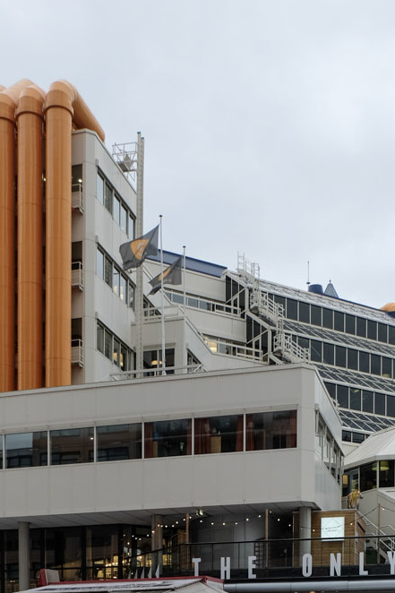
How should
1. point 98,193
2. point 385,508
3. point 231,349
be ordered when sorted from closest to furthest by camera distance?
point 385,508
point 98,193
point 231,349

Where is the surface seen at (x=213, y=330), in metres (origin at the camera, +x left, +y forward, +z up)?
(-1.23, 76.77, -2.64)

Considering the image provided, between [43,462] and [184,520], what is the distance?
228 inches

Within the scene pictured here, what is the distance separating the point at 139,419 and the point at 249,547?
255 inches

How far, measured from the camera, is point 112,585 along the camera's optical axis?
2796 cm

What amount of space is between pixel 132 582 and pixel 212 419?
29.7 feet

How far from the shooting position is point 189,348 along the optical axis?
2074 inches

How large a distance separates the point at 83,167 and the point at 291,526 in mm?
19650

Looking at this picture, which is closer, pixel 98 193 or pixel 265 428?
pixel 265 428

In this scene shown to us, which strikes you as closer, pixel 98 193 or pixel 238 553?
pixel 238 553

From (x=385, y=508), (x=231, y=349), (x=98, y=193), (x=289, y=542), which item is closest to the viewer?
(x=289, y=542)

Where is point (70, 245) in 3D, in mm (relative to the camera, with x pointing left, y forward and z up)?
(5670, 45400, 2238)

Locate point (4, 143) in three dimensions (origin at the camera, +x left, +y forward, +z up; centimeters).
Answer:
(881, 4686, 693)

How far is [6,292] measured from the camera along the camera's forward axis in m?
45.6

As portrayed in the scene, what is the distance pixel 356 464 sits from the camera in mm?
54993

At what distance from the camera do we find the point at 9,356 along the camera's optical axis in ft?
148

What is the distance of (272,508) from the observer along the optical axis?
117 ft

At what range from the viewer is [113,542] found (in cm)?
3990

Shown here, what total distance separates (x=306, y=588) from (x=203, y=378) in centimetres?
853

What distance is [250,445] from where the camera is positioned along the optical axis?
117 feet

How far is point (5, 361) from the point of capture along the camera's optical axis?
4508cm

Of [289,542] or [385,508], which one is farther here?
[385,508]

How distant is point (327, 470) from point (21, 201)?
1825 centimetres
